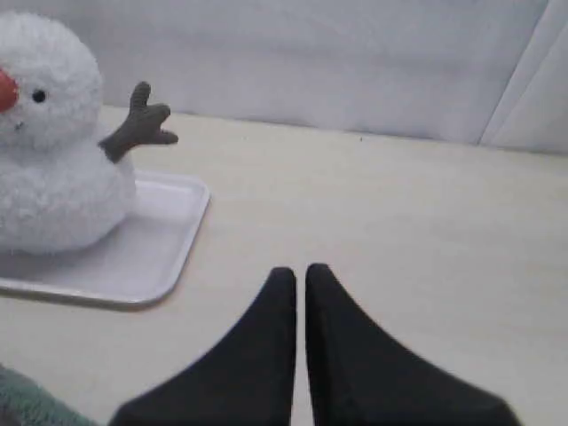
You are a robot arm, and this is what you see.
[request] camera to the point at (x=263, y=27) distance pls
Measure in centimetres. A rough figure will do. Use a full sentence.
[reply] In camera coordinates, the point at (x=263, y=27) has a depth of 57 cm.
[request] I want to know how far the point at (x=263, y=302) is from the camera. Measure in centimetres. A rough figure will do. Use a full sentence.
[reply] The point at (x=263, y=302) has a depth from the camera of 9 cm.
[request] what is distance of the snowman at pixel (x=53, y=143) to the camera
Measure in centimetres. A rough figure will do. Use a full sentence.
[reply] The depth at the snowman at pixel (x=53, y=143) is 34 cm.
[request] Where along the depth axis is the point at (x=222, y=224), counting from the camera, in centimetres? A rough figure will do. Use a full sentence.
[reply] The distance from the camera to the point at (x=222, y=224) comes out to 44 cm.
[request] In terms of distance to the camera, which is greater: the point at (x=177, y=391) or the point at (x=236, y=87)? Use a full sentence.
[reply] Measured from the camera, the farther of the point at (x=177, y=391) and the point at (x=236, y=87) is the point at (x=236, y=87).
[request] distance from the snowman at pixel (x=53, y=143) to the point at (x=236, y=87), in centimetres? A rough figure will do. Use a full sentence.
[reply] As the crow flies, the snowman at pixel (x=53, y=143) to the point at (x=236, y=87) is 33 cm.
